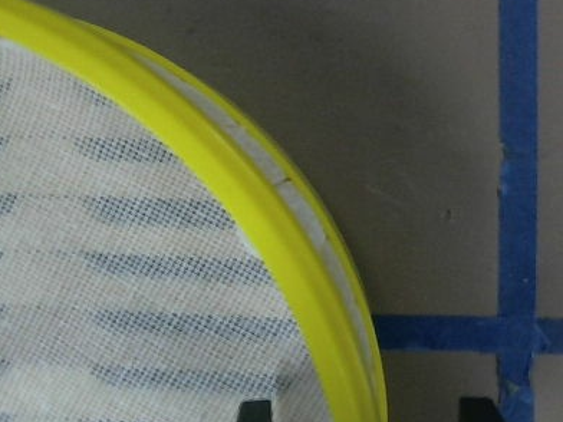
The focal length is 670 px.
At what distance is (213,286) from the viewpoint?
0.518 feet

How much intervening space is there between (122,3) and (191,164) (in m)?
0.080

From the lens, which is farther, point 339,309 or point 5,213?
point 5,213

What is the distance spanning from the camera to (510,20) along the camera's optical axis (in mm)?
168

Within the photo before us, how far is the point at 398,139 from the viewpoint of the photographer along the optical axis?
0.176 m

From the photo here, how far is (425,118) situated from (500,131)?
0.020m

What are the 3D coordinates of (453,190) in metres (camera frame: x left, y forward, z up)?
(-0.046, 0.175, 0.006)

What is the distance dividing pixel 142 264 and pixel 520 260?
97 mm

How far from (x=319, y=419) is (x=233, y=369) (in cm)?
2.3

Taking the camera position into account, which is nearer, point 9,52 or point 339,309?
point 339,309

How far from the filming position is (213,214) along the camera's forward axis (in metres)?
0.154

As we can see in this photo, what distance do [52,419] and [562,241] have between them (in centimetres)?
13.8

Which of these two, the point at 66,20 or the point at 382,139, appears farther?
the point at 382,139

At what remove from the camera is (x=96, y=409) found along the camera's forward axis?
0.168 meters

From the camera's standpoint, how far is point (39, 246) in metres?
0.164

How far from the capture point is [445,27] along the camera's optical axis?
171 mm

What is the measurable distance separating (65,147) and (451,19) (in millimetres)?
101

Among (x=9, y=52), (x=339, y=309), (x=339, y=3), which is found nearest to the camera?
(x=339, y=309)

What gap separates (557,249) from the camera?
0.568 ft

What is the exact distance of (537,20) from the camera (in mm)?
167

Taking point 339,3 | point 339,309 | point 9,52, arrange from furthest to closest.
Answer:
point 339,3, point 9,52, point 339,309

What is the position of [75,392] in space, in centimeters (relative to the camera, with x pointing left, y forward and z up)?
(5.1, 16.8, -4.5)

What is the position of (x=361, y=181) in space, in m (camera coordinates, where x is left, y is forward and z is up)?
(-0.021, 0.178, 0.008)
